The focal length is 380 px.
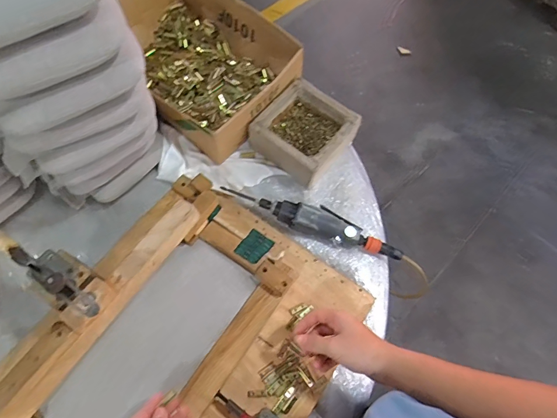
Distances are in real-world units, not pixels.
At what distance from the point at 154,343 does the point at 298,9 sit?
5.585 ft

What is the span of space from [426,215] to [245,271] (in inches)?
46.52

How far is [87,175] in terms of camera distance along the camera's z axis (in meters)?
0.61

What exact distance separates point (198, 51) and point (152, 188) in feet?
1.24

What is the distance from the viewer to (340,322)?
533 mm

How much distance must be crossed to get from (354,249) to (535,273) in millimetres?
1249

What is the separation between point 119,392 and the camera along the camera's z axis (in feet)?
1.84

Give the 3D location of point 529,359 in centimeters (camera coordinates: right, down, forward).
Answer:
(89.4, 53.7, 133.7)

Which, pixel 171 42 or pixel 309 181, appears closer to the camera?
pixel 309 181

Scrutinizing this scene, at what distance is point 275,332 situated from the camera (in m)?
0.64

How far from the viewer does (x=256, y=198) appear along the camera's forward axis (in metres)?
0.74

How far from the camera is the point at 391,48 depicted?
2200mm

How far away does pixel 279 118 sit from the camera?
2.623 ft

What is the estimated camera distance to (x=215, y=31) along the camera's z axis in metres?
0.92

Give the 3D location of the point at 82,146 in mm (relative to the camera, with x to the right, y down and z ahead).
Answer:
(-289, -92, 554)

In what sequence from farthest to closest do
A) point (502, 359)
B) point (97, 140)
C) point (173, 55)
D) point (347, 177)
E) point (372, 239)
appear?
point (502, 359) → point (173, 55) → point (347, 177) → point (372, 239) → point (97, 140)

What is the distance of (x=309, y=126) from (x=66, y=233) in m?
0.53

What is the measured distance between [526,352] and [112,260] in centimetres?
143.6

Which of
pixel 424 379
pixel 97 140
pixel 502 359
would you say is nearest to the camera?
pixel 424 379

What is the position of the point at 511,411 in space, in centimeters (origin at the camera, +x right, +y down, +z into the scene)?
(24.8, 21.5, 39.9)

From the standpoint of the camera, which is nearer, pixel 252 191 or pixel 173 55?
pixel 252 191

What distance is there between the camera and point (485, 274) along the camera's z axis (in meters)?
1.52

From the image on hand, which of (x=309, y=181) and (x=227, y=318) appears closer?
(x=227, y=318)
